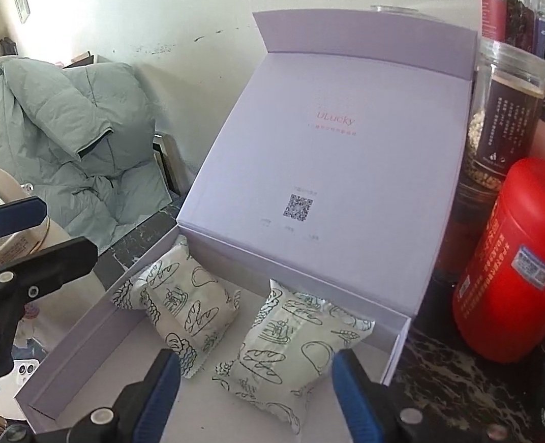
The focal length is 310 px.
Which object has the greater depth, the spot at column 172, row 47 or the spot at column 251, row 174?
=> The farther one is the spot at column 172, row 47.
Distance from the spot at column 273, row 208 to the spot at column 148, row 36?
=> Straight line: 0.698m.
As seen in the photo, which lies farther from the camera: the spot at column 148, row 36 or the spot at column 273, row 208?
=> The spot at column 148, row 36 is further away.
Compared with the spot at column 453, row 332, is the spot at column 56, row 207 closer to the camera? (Y/N)
=> N
How far is the spot at column 206, row 256 from where the picture was taken?
=> The depth is 0.293m.
